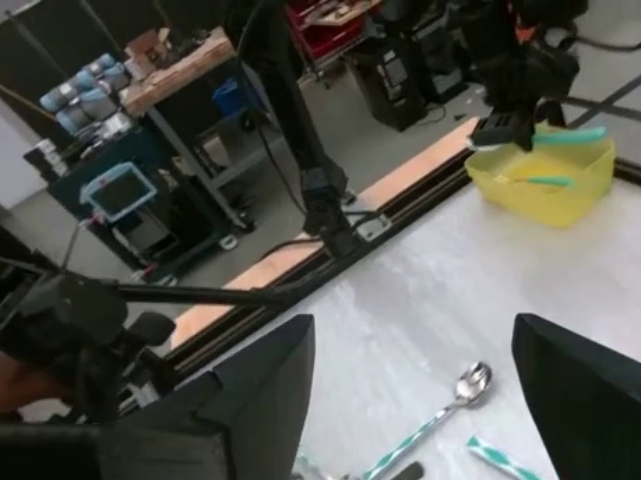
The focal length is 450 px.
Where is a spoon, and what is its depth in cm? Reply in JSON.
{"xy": [474, 383], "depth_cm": 48.2}
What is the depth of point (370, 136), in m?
3.148
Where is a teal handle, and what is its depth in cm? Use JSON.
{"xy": [481, 448], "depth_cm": 43.5}
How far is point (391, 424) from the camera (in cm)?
50.6
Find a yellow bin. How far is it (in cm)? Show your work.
Position in the image: (557, 207)
Edges: (480, 190), (611, 180)
Apparent size = sqrt((611 - 480)^2 + (190 - 180)^2) = 131 px
Real size: about 17.8 cm
Distance = focal length * real size / apparent size = 450 * 17.8 / 131 = 61.1 cm
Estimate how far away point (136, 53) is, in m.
2.623
